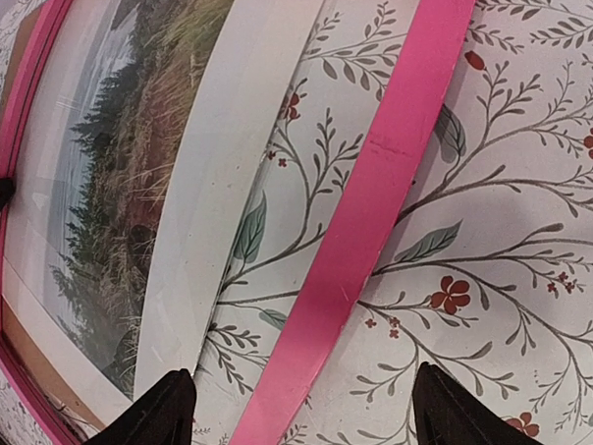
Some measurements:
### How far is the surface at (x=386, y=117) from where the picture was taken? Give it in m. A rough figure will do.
0.11 metres

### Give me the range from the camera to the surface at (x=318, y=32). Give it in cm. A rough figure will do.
14 centimetres

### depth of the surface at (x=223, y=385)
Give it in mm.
159 millimetres

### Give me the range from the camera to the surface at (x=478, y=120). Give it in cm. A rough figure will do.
11 centimetres

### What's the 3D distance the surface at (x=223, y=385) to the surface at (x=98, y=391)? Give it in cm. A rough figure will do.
12 centimetres

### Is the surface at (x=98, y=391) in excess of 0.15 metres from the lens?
yep

